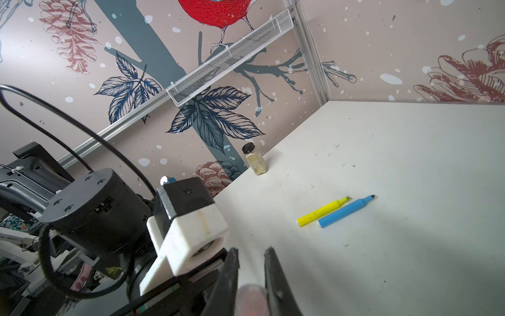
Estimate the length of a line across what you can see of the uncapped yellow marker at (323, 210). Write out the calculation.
Real size ≈ 11.9 cm
Edges: (298, 223), (349, 198)
Size in the image = √((349 - 298)² + (223 - 198)²) = 57 px
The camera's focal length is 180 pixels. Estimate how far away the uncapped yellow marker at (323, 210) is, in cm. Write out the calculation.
Depth = focal length × real size / size in the image = 180 × 11.9 / 57 = 37.6 cm
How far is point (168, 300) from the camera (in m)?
0.131
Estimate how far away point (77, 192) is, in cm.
15.8
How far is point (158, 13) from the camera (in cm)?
53.0
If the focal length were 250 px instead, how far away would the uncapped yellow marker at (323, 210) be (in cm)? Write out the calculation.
Depth = focal length × real size / size in the image = 250 × 11.9 / 57 = 52.2 cm
